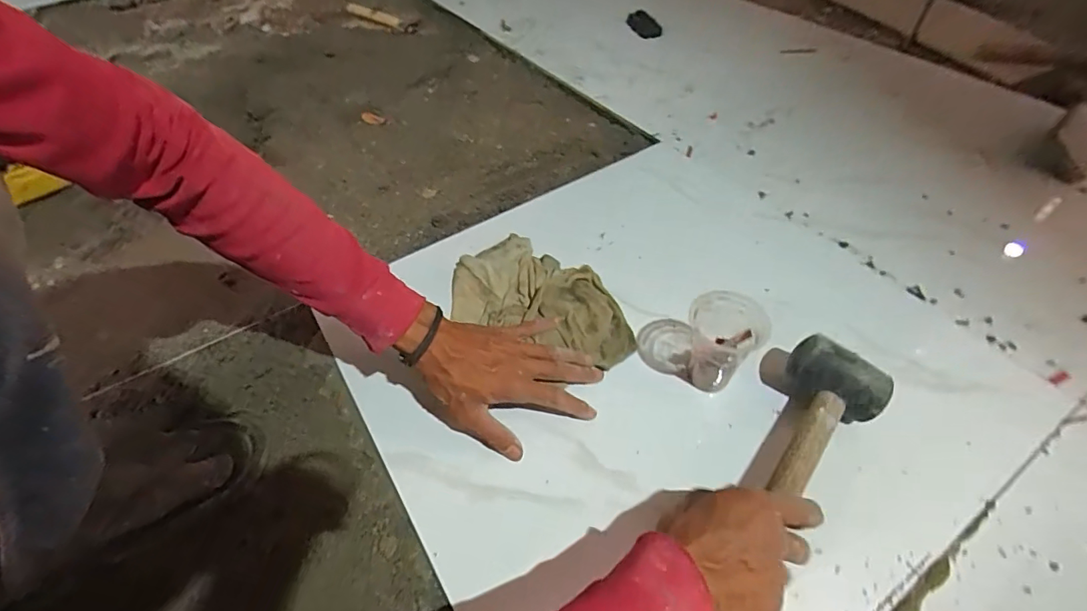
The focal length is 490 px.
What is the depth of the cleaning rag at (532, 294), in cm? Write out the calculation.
Opposite edges: (452, 273), (634, 334)
Real size ≈ 23.0 cm
Size in pixels = √((634 - 452)² + (334 - 273)²) = 192 px
Depth = focal length · real size / size in pixels = 490 · 23.0 / 192 = 58.7 cm
